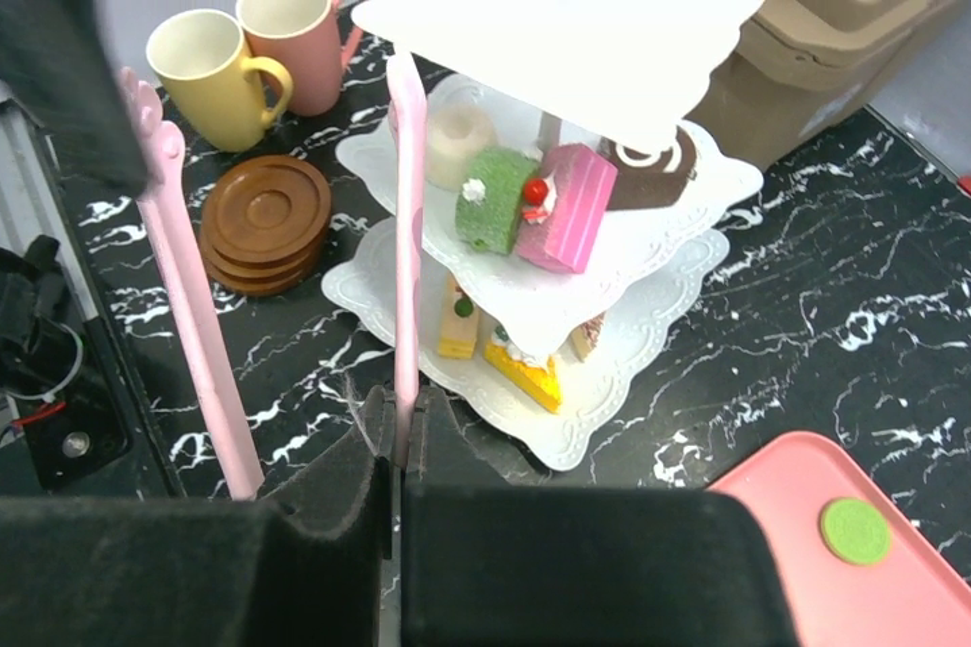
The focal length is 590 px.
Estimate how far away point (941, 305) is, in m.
0.475
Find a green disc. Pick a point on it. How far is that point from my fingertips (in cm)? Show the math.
Where the fingertips would meet: at (408, 399), depth: about 14.9 cm
Green disc: at (854, 526), depth: about 40.2 cm
Forward = object depth - fingertip depth = 40.2 - 14.9 = 25.3 cm
Right of the fingertips: about 29.5 cm
Down from the fingertips: about 11.8 cm
Total distance = sqrt(forward^2 + right^2 + down^2) = sqrt(25.3^2 + 29.5^2 + 11.8^2) = 40.6 cm
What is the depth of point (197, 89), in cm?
47.5
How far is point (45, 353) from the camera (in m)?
0.415
